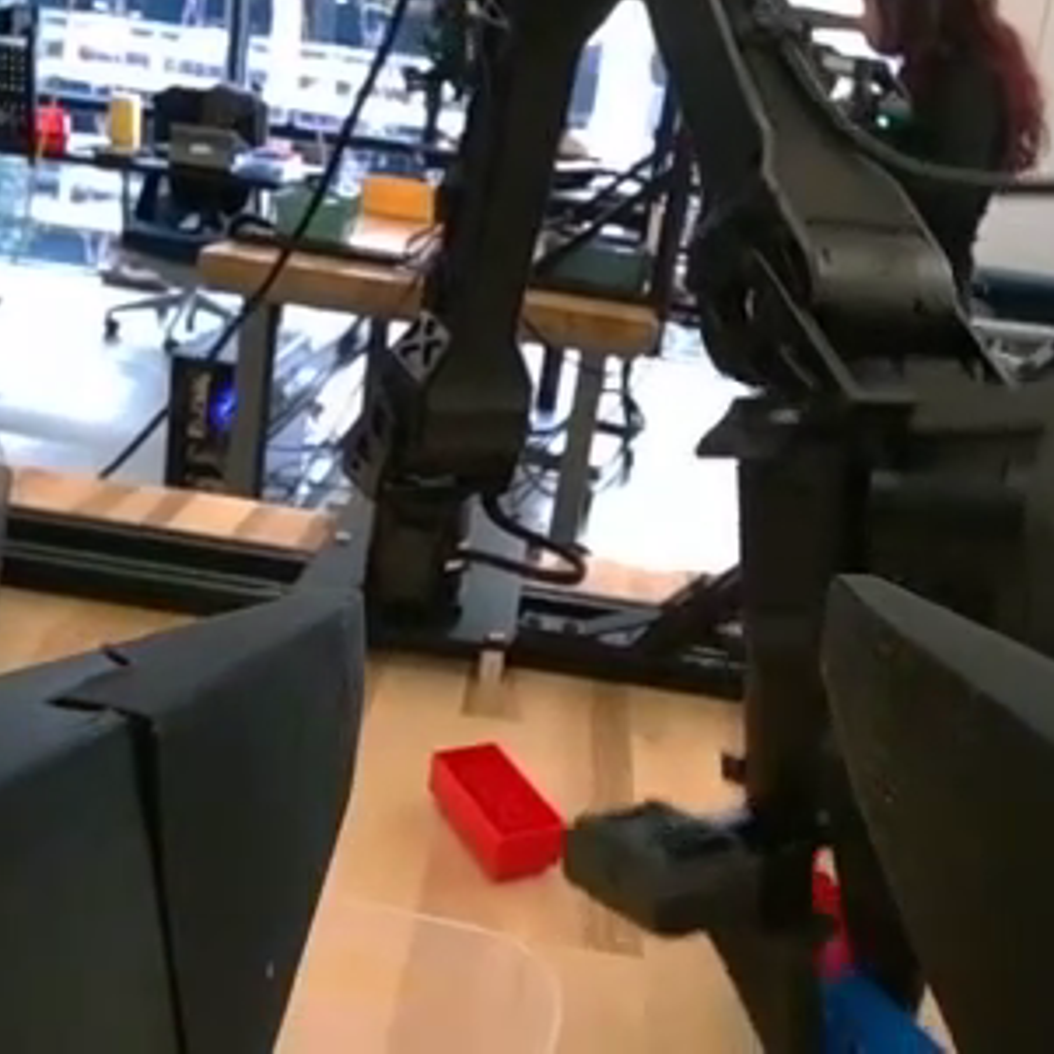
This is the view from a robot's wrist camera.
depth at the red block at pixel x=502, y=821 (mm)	476
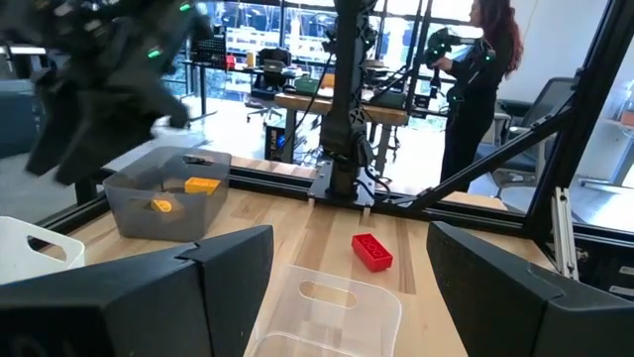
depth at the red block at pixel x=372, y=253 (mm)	477
